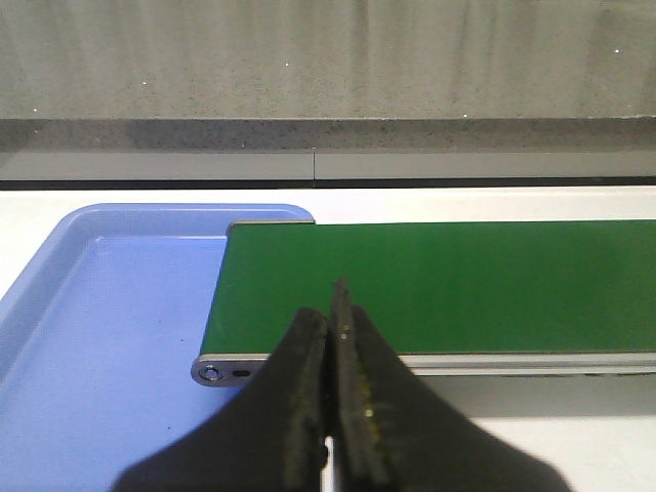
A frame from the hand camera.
How far back from the lens is point 319,323? Round it. -> 11cm
Determine whether point 286,436 is located at a distance greater than 20cm from the camera. -> No
Does point 108,352 sit beyond the 77cm mark from the camera? -> No
point 175,249 further than 30cm from cam -> Yes
I'm trying to tell which is farther from the camera, point 577,371 or point 589,67. -> Point 589,67
does point 456,180 exceed 130cm in distance from the camera -> No
Say how far point 589,67 is from point 319,323. Round it. -> 77cm
